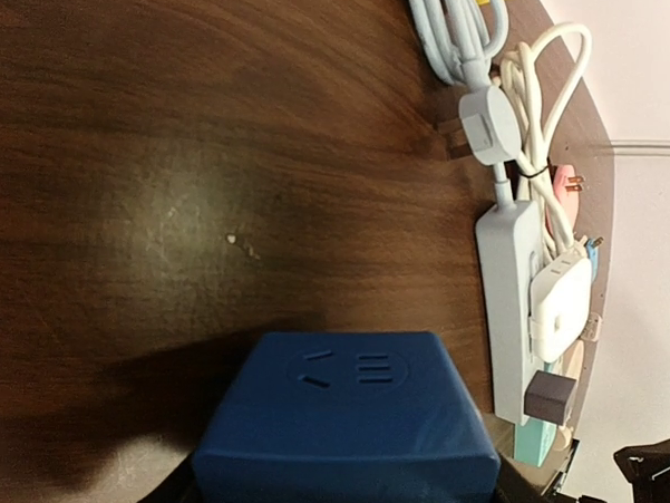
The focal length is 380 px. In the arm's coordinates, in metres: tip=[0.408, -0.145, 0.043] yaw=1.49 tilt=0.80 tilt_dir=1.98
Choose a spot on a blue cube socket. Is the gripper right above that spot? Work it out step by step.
Blue cube socket: at (362, 421)
Spot straight below the gripper: (267, 397)
Offset right in the picture ~ -0.013 m (measured in the arm's xy plane; from this camera angle, the point appears right of the landing spot)
Offset up in the picture ~ 0.022 m (measured in the arm's xy plane; from this camera angle, the point appears below the landing spot)
Picture right, in the arm's axes = (cos(yaw), sin(yaw)) = (cos(1.49), sin(1.49)) = (0.081, 0.997)
Picture up, in the arm's axes = (-sin(yaw), cos(yaw)) = (-0.997, 0.081)
Move = offset right * picture right + offset up * picture up = -0.013 * (0.081, 0.997) + 0.022 * (-0.997, 0.081) = (-0.023, -0.011) m
Target = tip + move = (0.408, -0.145) + (-0.023, -0.011) = (0.385, -0.156) m
Length of the move = sqrt((-0.023)**2 + (-0.011)**2) = 0.025 m
Lined up (within 0.02 m)? 0.025 >= 0.02, so no
